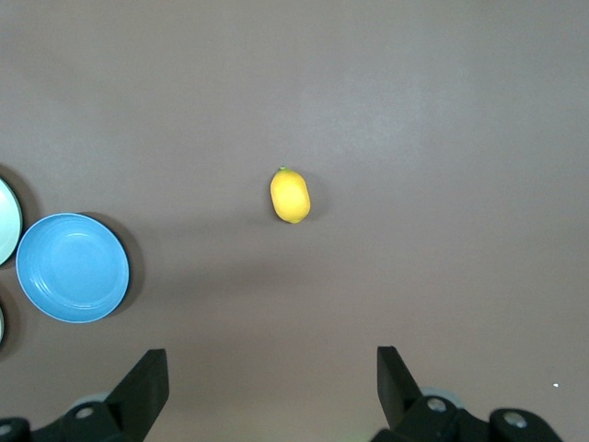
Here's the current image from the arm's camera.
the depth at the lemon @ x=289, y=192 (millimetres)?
556 mm

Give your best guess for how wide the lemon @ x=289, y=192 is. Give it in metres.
0.057 m

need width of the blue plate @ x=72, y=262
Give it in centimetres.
19.5 cm

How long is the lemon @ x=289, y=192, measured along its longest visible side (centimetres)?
9.3 cm

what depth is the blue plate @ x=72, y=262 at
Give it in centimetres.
62.9 cm

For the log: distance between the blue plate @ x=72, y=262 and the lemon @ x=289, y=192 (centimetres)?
41.3 cm

